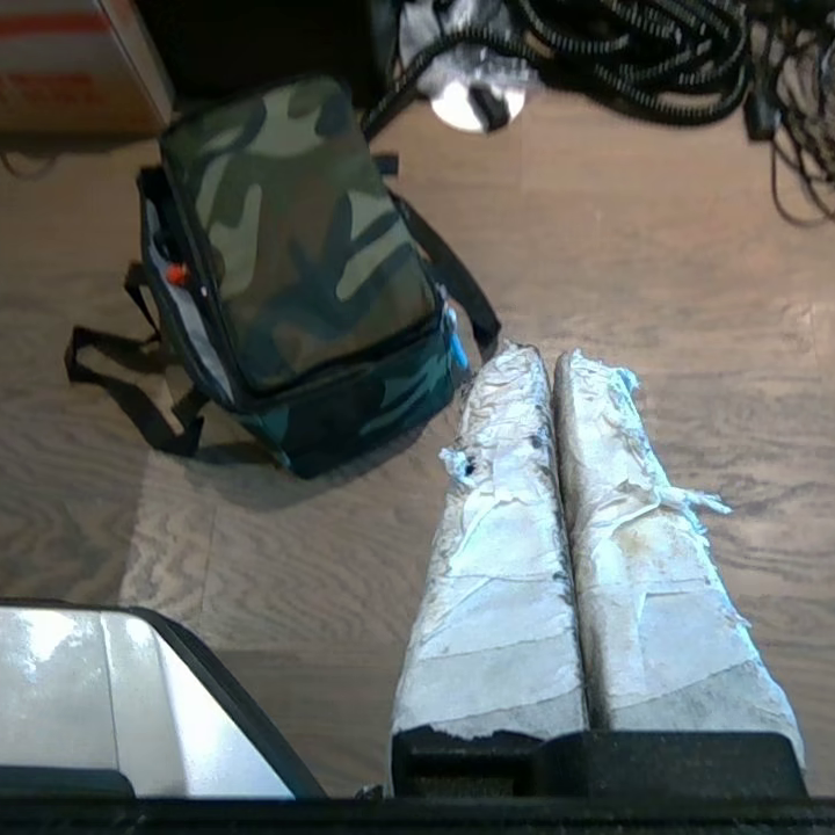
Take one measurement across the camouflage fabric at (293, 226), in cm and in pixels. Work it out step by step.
True size ≈ 16.2 cm
Endpoints: (214, 261), (384, 186)
Apparent size = √((384 − 214)² + (261 − 186)²) = 186 px
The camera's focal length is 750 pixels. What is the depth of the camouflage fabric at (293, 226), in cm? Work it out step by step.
Depth = focal length × true size / apparent size = 750 × 16.2 / 186 = 65.3 cm
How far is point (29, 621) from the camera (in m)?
0.45
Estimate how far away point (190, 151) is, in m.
0.68
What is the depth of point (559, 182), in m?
0.89
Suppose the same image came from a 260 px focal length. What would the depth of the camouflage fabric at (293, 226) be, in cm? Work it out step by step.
Depth = focal length × true size / apparent size = 260 × 16.2 / 186 = 22.6 cm
